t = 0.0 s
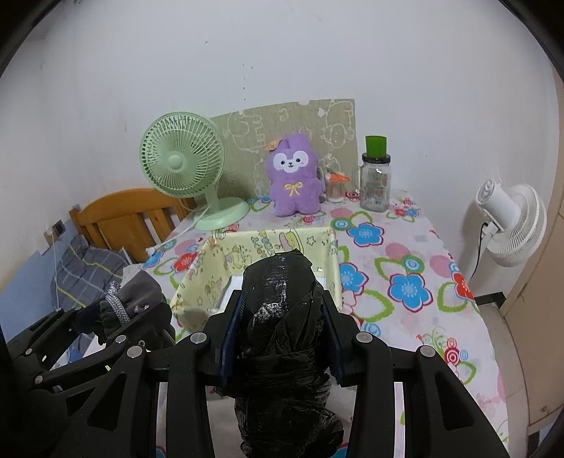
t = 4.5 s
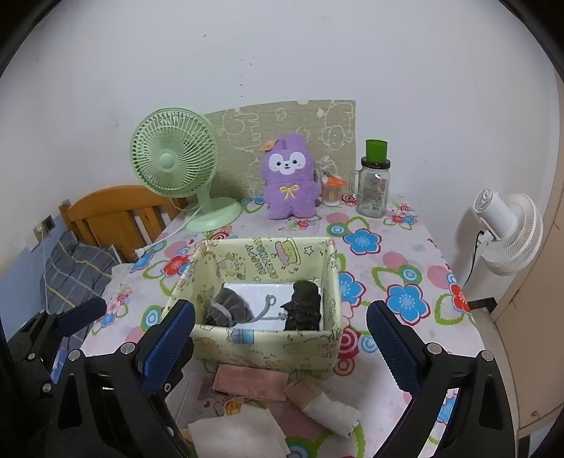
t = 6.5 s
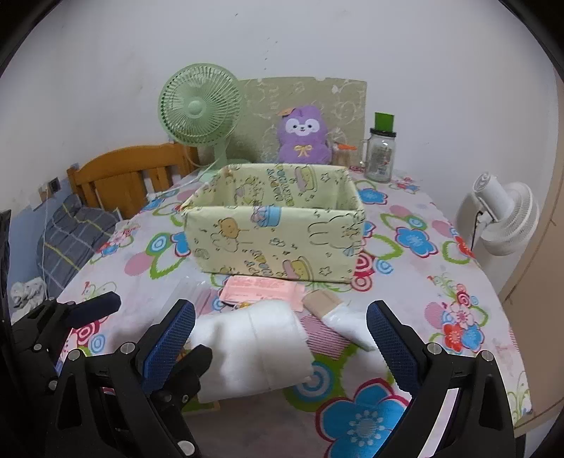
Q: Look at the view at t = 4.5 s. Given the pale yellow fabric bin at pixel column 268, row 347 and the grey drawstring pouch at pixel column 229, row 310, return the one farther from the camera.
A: The grey drawstring pouch
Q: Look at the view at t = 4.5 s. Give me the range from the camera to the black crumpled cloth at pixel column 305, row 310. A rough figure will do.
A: 270mm
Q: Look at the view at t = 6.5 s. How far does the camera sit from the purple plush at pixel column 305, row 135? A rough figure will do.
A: 517mm
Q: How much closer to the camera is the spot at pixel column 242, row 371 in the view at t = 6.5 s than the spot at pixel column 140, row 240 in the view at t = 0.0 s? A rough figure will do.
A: 737mm
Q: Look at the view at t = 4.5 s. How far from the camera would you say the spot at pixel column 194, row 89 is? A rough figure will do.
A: 482mm
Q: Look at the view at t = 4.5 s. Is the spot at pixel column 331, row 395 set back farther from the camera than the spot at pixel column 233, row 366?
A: No
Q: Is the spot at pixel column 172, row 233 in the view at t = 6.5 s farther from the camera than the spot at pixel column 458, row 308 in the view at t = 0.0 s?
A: Yes
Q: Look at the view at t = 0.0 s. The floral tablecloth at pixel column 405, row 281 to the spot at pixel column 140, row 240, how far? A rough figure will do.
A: 1030mm
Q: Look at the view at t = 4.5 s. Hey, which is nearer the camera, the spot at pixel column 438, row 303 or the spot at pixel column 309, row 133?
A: The spot at pixel column 438, row 303
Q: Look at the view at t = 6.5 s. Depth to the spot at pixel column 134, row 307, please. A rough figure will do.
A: 227mm
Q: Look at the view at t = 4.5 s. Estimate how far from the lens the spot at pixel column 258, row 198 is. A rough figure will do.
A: 661mm
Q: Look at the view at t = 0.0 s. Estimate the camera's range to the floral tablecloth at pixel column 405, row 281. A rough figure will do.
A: 320mm
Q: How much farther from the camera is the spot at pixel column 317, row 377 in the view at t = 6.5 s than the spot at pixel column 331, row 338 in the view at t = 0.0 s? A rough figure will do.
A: 80mm
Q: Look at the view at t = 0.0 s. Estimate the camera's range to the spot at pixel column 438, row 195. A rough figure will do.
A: 578mm
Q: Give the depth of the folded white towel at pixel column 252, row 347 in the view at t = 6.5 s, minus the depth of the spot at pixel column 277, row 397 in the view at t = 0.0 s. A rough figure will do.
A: 67mm
